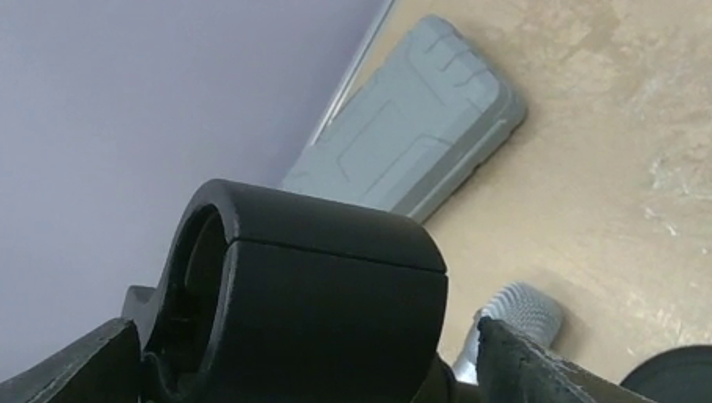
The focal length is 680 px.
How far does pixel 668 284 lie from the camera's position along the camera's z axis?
39.5 centimetres

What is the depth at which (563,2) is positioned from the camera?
1.682 ft

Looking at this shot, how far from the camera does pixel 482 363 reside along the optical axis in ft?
0.49

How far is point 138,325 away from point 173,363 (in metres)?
0.01

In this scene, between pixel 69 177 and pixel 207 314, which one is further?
pixel 69 177

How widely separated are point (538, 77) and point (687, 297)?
194 millimetres

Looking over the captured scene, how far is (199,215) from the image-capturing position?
0.411 ft

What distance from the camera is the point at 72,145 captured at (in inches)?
22.90

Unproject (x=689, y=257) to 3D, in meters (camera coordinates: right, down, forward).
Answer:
(0.187, 0.032, 0.392)

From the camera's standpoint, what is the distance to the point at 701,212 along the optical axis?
1.302 ft

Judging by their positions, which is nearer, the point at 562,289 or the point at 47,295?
the point at 562,289

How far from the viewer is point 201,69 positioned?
2.043 feet

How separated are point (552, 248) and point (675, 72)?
0.13 metres

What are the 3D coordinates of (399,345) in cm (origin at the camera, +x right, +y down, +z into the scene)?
(0.7, 2.5, 11.9)

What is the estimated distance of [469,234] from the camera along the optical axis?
0.50 m

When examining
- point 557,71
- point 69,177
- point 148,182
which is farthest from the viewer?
point 148,182

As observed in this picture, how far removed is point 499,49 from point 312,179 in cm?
17.8

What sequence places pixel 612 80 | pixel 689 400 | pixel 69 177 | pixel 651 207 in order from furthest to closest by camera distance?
pixel 69 177 → pixel 612 80 → pixel 651 207 → pixel 689 400

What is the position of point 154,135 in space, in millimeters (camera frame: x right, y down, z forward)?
(-185, -60, 621)

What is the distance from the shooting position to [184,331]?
13.5 centimetres

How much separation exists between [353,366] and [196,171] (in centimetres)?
56.6
